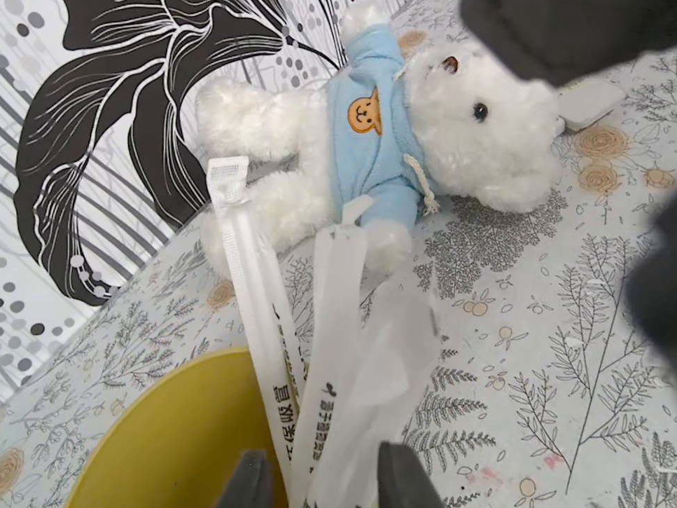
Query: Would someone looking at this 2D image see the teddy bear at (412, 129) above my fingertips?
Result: yes
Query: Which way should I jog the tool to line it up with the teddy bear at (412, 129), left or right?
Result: right
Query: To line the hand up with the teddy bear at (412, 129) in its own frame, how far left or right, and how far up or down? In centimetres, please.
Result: 7.1 centimetres right, 3.3 centimetres down
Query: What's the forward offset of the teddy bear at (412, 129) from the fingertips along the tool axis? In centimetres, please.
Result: 28.6 centimetres
